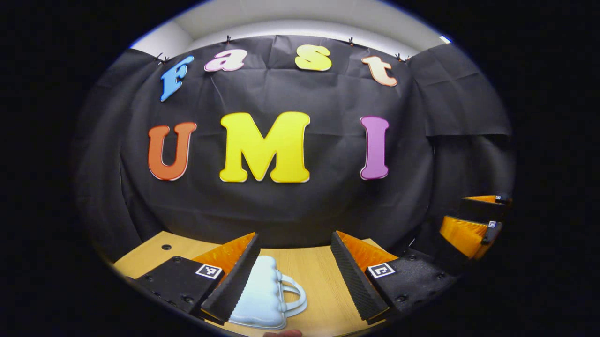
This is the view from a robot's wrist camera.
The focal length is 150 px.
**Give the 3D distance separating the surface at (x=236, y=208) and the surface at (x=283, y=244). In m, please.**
0.26m

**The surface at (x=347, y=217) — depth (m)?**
0.57m

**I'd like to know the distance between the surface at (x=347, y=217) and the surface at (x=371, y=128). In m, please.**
0.44m

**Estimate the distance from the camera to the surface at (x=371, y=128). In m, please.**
0.55m

